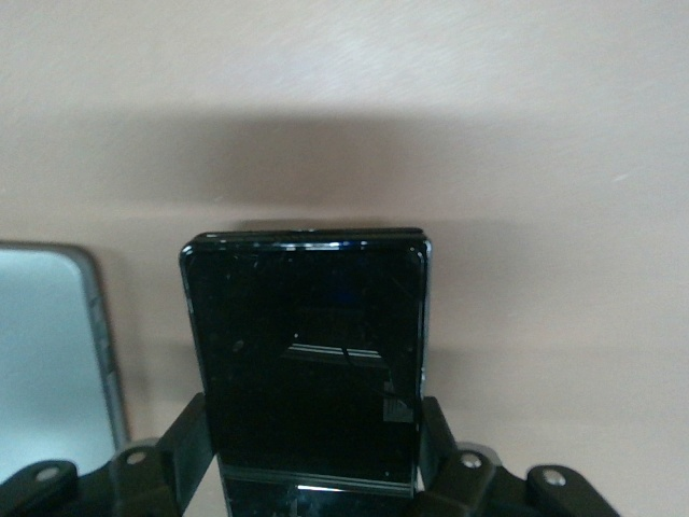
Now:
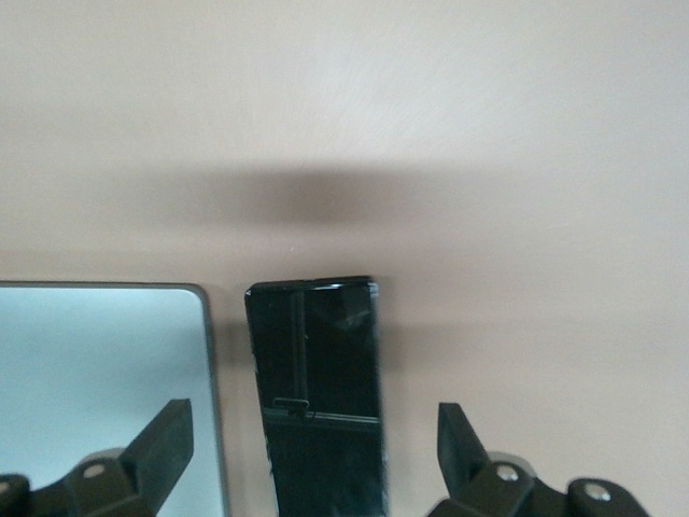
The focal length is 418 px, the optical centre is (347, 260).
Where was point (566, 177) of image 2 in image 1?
[631, 106]
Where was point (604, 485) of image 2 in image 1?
on the gripper
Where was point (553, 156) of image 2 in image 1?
[616, 72]
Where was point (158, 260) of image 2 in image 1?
[20, 207]
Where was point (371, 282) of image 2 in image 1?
moved
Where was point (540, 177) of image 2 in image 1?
[592, 104]
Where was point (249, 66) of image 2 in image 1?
out of view
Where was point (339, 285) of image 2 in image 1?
moved
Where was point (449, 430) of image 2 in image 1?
on the gripper
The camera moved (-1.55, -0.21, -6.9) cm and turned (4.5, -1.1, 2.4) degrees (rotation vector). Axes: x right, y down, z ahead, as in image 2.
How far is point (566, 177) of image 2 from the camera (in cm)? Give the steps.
Same point in image 1: (631, 106)
Lens distortion: small
Corrected for the turn = (631, 106) rotated by (-4.5, 1.1, -2.4) degrees = (629, 129)
Disparity in x = 629 - 566 = 63 px
Pixels from centre = 629 - 347 = 282 px
Depth = (focal length × move right - pixels from centre × move ahead) / disparity = (418 × (-1.55) - 282 × (-6.9)) / 63 = (-647.9 - (-1945.8)) / 63 = 1297.9 / 63 = 20.6 cm
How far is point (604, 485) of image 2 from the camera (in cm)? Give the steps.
Same point in image 1: it moves with the camera, so can't triangulate
Depth ≈ 9.6 cm
